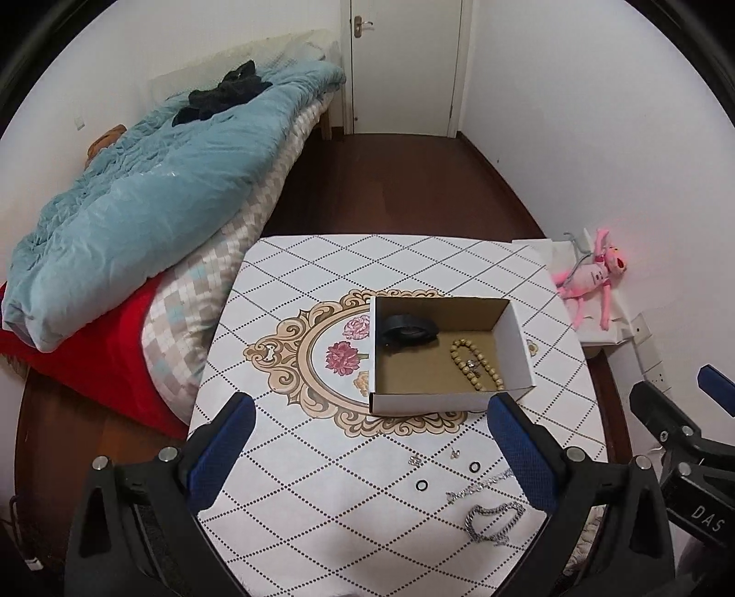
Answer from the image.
the surface at (580, 245) z distance from camera = 79 centimeters
the surface at (408, 315) z distance from camera = 34 centimeters
the surface at (568, 143) z distance from camera = 78 centimeters
the surface at (357, 437) z distance from camera = 30 centimeters
the surface at (561, 385) z distance from camera = 33 centimeters
